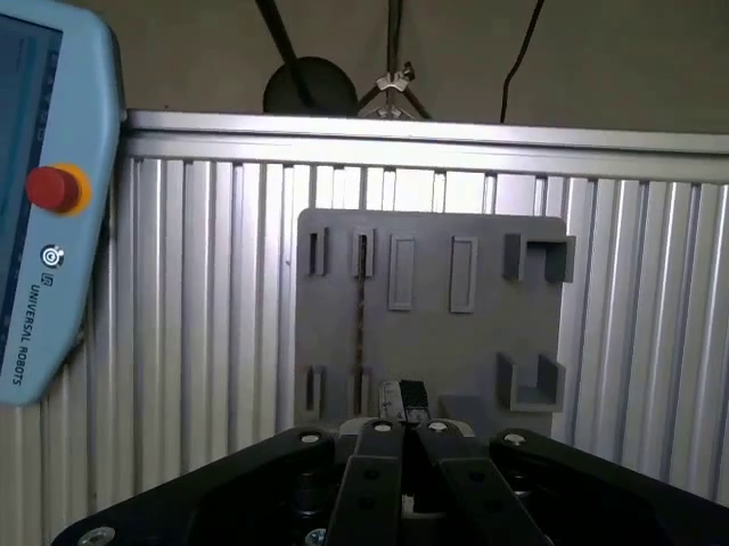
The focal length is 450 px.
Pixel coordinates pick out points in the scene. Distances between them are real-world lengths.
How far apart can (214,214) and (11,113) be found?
0.503ft

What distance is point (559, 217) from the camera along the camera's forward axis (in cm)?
34.7

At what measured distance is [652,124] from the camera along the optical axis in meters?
1.08

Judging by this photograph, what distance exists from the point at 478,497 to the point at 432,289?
26.8 cm

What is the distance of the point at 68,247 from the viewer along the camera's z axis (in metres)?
0.32

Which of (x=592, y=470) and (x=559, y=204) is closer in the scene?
(x=592, y=470)

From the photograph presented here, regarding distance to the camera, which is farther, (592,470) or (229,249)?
(229,249)

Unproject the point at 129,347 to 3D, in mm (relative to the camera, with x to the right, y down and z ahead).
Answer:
(-193, 57, 367)

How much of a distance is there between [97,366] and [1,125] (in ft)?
0.64

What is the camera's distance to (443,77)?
1084 mm

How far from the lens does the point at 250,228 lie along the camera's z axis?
1.171ft

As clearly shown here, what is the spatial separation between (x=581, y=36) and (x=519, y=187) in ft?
3.17

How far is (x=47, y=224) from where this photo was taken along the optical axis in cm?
32.1

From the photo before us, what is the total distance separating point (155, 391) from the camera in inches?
14.53

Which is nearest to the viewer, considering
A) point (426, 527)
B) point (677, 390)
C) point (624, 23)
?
point (426, 527)

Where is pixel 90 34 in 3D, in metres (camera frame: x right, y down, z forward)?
(-0.187, -0.166, 0.303)

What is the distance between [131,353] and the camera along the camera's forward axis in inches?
14.41
